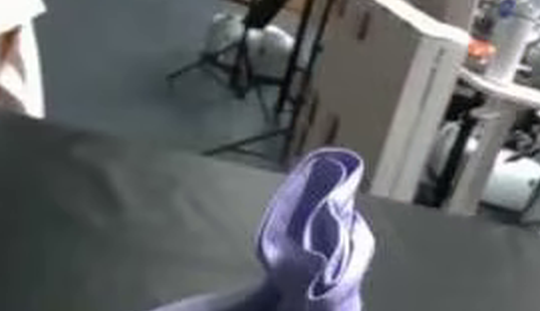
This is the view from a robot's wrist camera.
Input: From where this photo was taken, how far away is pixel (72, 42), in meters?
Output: 3.54 m
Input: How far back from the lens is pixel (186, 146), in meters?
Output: 2.74 m
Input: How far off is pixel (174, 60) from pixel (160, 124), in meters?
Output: 0.98 m
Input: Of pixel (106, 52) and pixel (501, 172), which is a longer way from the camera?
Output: Pixel (106, 52)
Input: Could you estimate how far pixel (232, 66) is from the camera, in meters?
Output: 3.80 m
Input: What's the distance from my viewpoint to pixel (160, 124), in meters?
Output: 2.88 m
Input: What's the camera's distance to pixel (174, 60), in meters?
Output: 3.77 m
